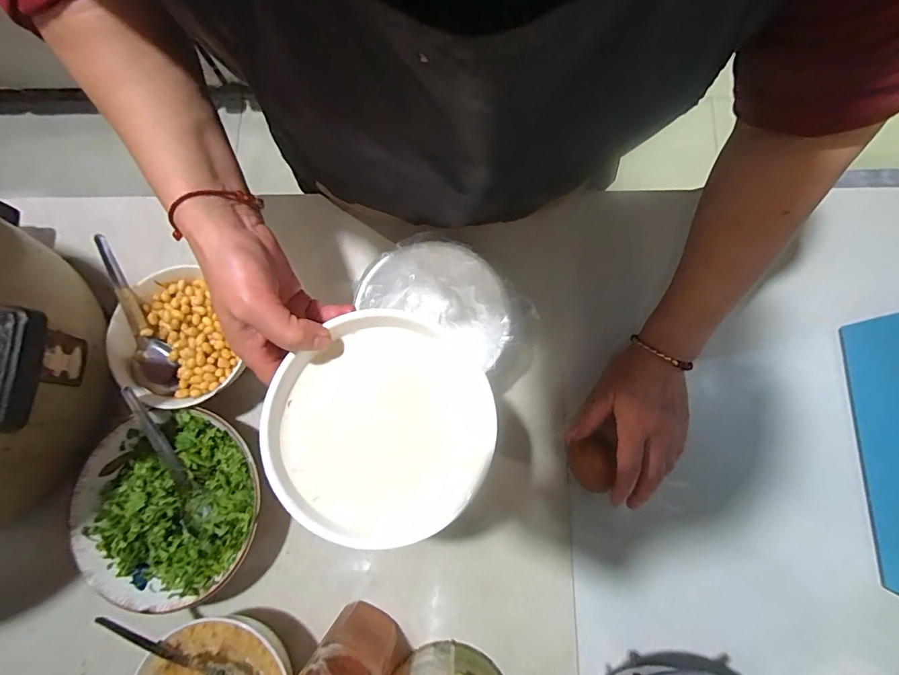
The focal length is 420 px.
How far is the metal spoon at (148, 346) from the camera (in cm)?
42.4
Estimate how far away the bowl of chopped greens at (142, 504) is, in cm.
41.7
